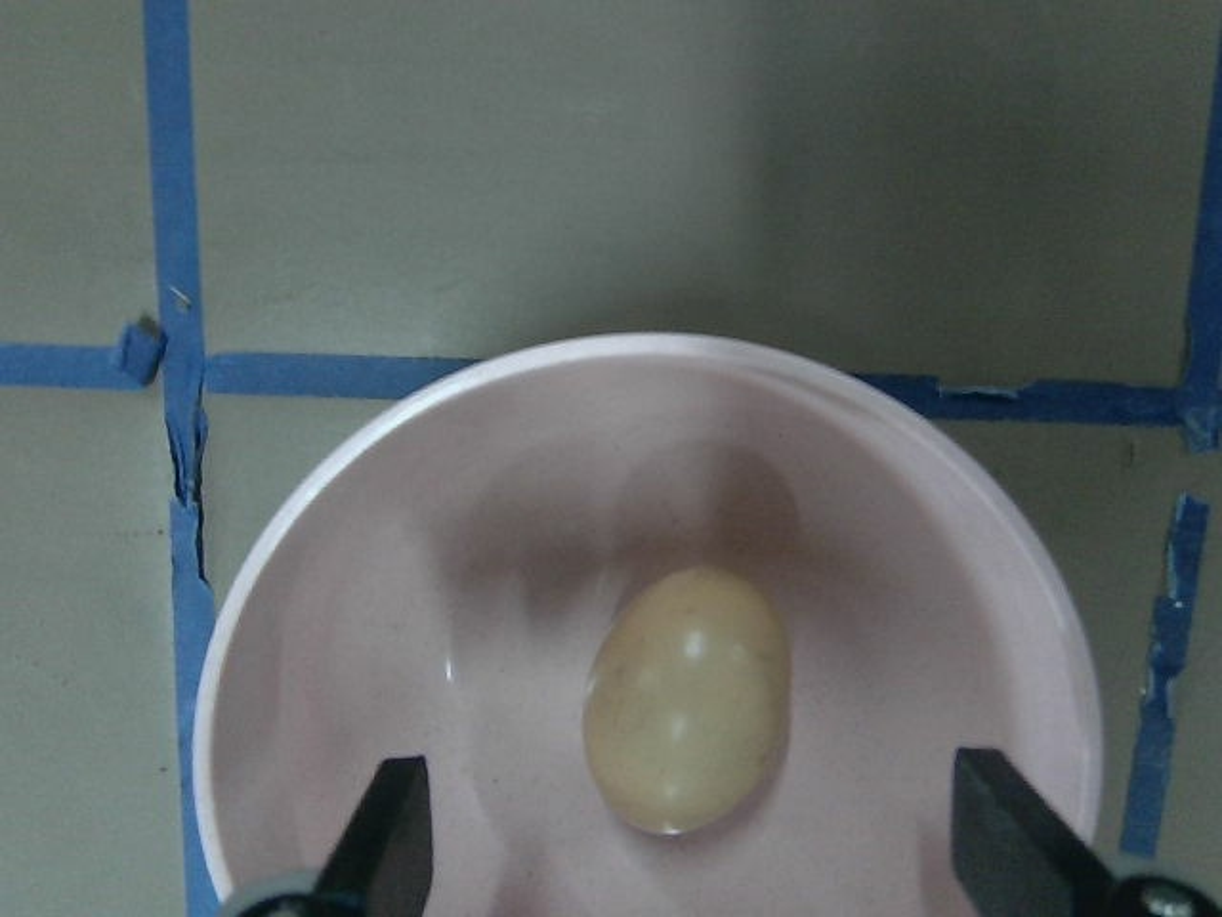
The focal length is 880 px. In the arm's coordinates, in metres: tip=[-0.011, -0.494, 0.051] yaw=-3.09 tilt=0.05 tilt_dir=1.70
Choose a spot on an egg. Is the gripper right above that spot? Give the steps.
Egg: pixel (684, 725)
Spot straight below the gripper: (678, 738)
Gap right in the picture ≈ 0.001 m
Gap up in the picture ≈ 0.003 m
Picture right, in the arm's axes = (cos(yaw), sin(yaw)) = (cos(-3.09), sin(-3.09)) = (-0.999, -0.052)
Picture up, in the arm's axes = (-sin(yaw), cos(yaw)) = (0.052, -0.999)
Move = gap right · picture right + gap up · picture up = 0.001 · (-0.999, -0.052) + 0.003 · (0.052, -0.999) = (-0.001, -0.003) m
New position = tip + move = (-0.011, -0.494) + (-0.001, -0.003) = (-0.012, -0.497) m
Distance to move = √((-0.001)² + (-0.003)²) = 0.003 m
Lined up (within 0.02 m)? 0.003 < 0.02, so yes
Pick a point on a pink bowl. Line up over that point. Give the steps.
Pink bowl: pixel (422, 606)
Spot straight below the gripper: (678, 738)
Gap right in the picture ≈ -0.055 m
Gap up in the picture ≈ 0.020 m
Picture right, in the arm's axes = (cos(yaw), sin(yaw)) = (cos(-3.09), sin(-3.09)) = (-0.999, -0.052)
Picture up, in the arm's axes = (-sin(yaw), cos(yaw)) = (0.052, -0.999)
Move = gap right · picture right + gap up · picture up = -0.055 · (-0.999, -0.052) + 0.020 · (0.052, -0.999) = (0.056, -0.017) m
New position = tip + move = (-0.011, -0.494) + (0.056, -0.017) = (0.045, -0.511) m
Distance to move = √(0.056² + (-0.017)²) = 0.059 m
Lined up before moving (within 0.02 m)? 0.059 ≥ 0.02, so no
